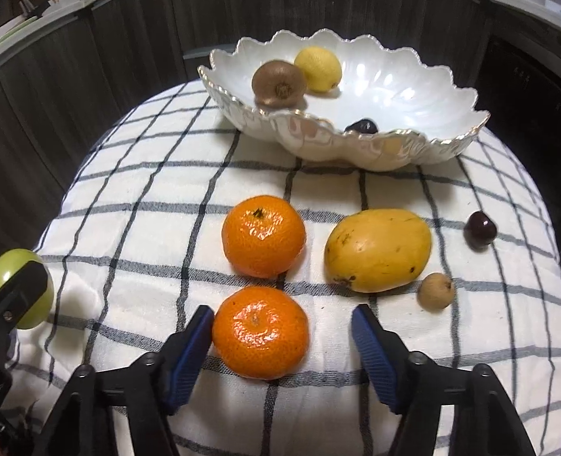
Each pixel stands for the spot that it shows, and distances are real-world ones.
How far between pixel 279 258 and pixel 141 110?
0.317 m

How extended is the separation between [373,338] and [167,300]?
0.391ft

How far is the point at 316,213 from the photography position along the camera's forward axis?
0.175 metres

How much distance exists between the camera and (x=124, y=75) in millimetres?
711

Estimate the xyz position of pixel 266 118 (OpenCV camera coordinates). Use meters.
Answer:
(-0.009, -0.068, 0.144)

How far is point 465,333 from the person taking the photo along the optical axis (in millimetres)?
119

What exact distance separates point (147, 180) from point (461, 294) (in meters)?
0.270

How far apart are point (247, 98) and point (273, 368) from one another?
25.3cm

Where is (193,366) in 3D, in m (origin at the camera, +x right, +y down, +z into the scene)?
(-0.034, 0.053, 0.081)

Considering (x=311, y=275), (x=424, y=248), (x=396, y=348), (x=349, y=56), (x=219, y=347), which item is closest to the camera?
(x=396, y=348)

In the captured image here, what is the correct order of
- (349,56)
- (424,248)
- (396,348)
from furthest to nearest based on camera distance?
(349,56) > (424,248) > (396,348)

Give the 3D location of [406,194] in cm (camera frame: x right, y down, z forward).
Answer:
(10.4, -2.9, 18.6)

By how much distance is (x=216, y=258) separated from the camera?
0.156 meters

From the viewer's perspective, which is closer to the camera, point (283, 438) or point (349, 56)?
point (283, 438)

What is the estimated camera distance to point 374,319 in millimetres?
96

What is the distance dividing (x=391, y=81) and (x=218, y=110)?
229 millimetres

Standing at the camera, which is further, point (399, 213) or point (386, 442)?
point (399, 213)

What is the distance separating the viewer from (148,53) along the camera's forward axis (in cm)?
64.8

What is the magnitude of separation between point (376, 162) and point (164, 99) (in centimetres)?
31.5

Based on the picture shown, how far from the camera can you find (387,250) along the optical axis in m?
0.120

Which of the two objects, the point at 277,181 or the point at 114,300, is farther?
the point at 277,181

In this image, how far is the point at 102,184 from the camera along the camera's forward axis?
0.666 ft

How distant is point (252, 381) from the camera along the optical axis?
111mm
